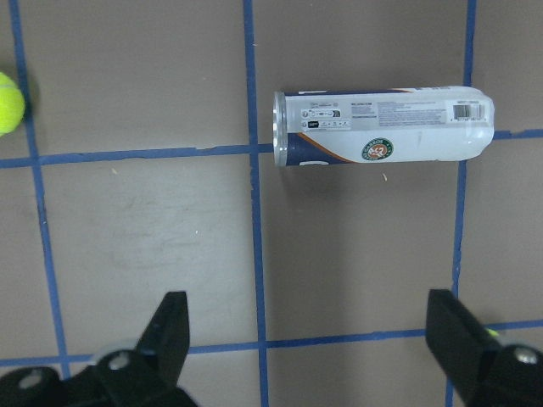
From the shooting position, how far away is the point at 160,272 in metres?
0.449

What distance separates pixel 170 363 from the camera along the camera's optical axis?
116mm

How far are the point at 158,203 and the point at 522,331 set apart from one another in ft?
1.538

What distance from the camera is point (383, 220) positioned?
456 mm

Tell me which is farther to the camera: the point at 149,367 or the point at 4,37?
the point at 4,37

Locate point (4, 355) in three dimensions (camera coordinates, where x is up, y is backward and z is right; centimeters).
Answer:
(-17.8, -45.2, -31.4)

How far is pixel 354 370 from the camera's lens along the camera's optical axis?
0.478m

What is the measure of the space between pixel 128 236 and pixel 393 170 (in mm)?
309

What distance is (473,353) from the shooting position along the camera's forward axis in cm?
11.0

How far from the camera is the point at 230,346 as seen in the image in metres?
0.465

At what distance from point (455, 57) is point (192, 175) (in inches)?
12.72

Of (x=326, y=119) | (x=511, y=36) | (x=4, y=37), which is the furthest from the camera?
(x=511, y=36)

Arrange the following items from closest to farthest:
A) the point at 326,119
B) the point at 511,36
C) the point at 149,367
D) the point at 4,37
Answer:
the point at 149,367, the point at 326,119, the point at 4,37, the point at 511,36

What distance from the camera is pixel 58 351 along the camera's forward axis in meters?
0.455

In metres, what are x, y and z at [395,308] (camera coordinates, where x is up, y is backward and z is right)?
(-0.127, -0.472, 0.145)

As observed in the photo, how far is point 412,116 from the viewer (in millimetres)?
380

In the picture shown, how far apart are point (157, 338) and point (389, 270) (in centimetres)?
39.5

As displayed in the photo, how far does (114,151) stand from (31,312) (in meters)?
0.210

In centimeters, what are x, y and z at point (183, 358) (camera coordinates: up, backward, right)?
(-5.2, -13.2, -3.1)

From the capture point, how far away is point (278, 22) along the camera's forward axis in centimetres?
41.5

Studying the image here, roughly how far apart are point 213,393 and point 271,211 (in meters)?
0.232

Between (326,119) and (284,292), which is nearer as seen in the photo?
(326,119)

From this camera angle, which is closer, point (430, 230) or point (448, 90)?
point (448, 90)
